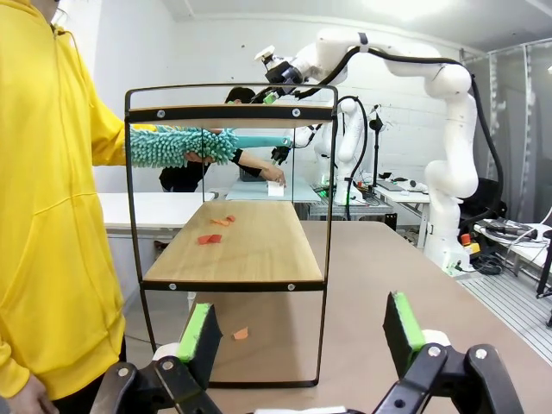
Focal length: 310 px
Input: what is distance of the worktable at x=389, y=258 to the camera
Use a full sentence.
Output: The z-distance from the camera to the worktable at x=389, y=258 is 0.804 meters.
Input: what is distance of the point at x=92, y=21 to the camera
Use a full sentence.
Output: The z-distance from the camera to the point at x=92, y=21 is 1.322 meters.
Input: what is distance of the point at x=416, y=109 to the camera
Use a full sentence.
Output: The z-distance from the camera to the point at x=416, y=109 is 3.597 meters.
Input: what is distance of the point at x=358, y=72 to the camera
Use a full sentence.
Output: The z-distance from the camera to the point at x=358, y=72 is 3.427 meters.
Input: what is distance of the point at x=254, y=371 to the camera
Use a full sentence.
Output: The z-distance from the camera to the point at x=254, y=371 is 0.398 meters.
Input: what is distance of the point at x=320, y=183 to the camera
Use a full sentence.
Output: The z-distance from the camera to the point at x=320, y=183 is 2.845 meters.
